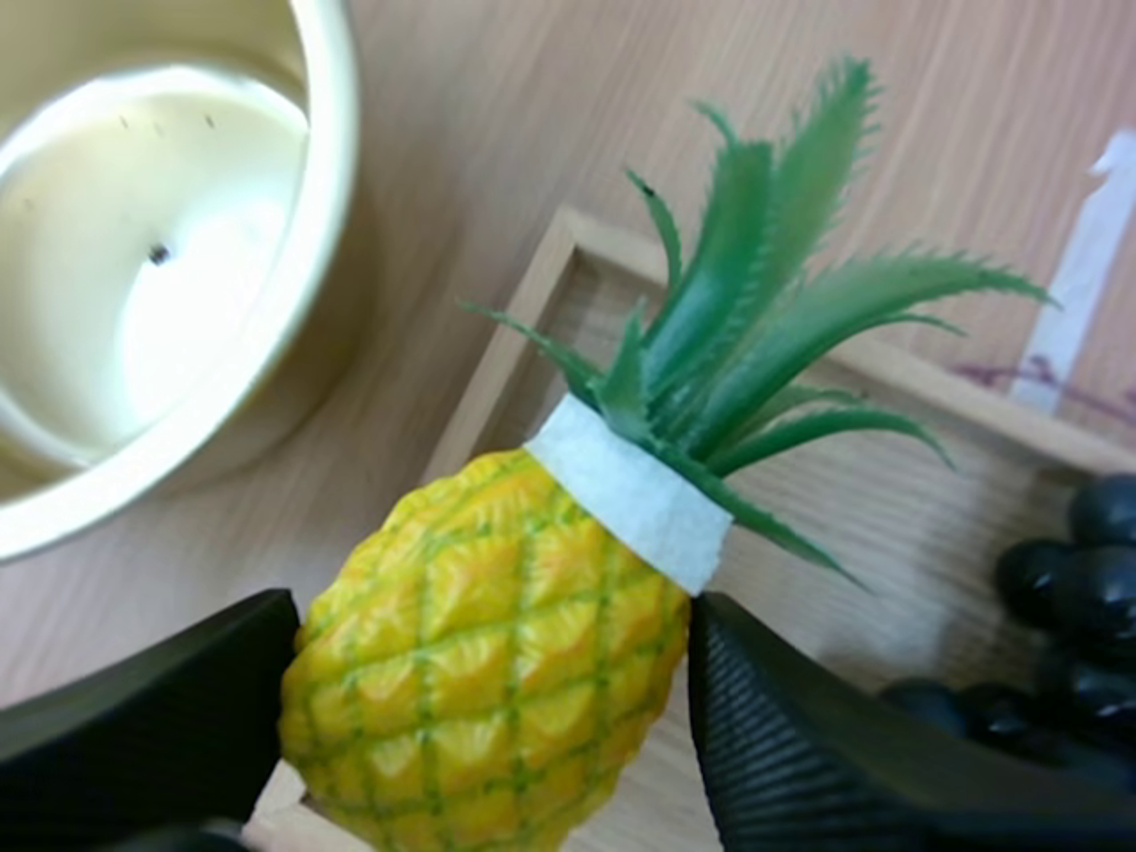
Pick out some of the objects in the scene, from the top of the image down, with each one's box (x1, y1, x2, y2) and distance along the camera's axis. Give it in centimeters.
1. gold metal pot: [0, 0, 359, 563], 20.3 cm
2. wooden tray: [252, 209, 1136, 852], 16.9 cm
3. black grape bunch: [880, 474, 1136, 792], 13.3 cm

